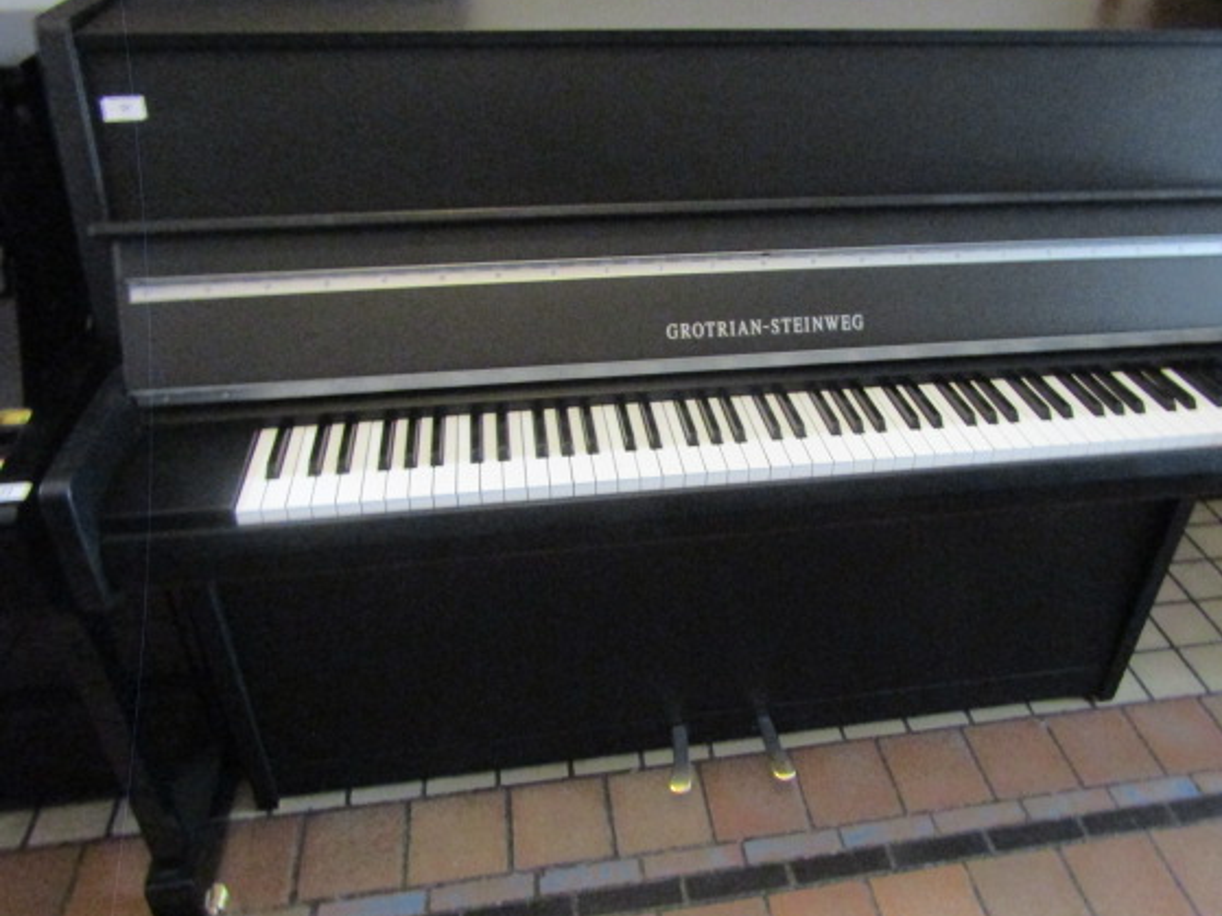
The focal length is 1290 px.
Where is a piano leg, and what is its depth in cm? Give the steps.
Position in the image: (154, 783)
Edge pixels: (77, 615), (210, 912)
Size in pixels = √((210 - 77)² + (912 - 615)²) = 325 px
Actual size ≈ 41.5 cm
Depth = focal length · actual size / size in pixels = 1290 · 41.5 / 325 = 164.7 cm
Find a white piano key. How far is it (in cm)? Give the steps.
Position in the image: (329, 477)
Edge pixels: (322, 517), (337, 420)
Size in pixels = √((337 - 322)² + (517 - 420)²) = 98 px
Actual size ≈ 10.4 cm
Depth = focal length · actual size / size in pixels = 1290 · 10.4 / 98 = 136.9 cm
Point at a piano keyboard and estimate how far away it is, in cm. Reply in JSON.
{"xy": [750, 433], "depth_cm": 149.3}
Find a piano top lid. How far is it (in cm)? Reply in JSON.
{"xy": [645, 14], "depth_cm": 160.7}
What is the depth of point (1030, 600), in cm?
192.7
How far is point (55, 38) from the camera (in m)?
1.386
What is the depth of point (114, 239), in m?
1.447
